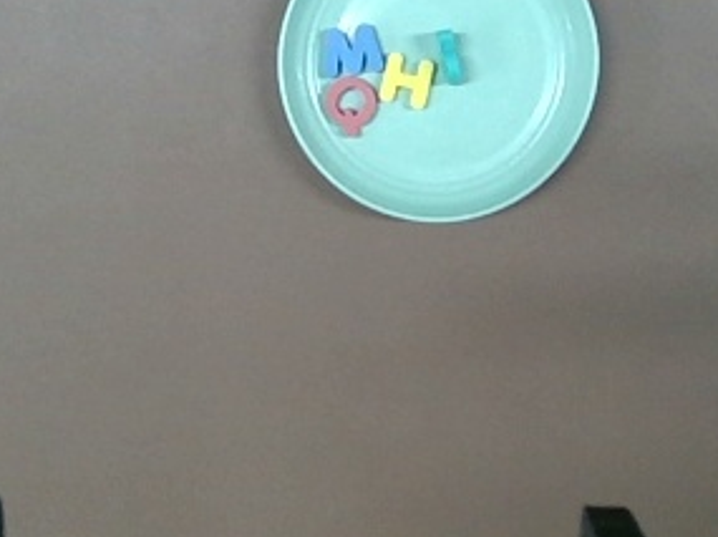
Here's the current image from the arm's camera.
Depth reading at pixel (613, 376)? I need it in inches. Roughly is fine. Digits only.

26

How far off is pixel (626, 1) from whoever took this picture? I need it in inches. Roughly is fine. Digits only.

24

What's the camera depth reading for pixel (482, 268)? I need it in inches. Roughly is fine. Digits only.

26

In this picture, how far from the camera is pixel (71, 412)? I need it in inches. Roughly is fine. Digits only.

27

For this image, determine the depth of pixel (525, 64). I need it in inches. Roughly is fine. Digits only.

24

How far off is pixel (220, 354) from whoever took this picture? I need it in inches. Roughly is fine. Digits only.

26

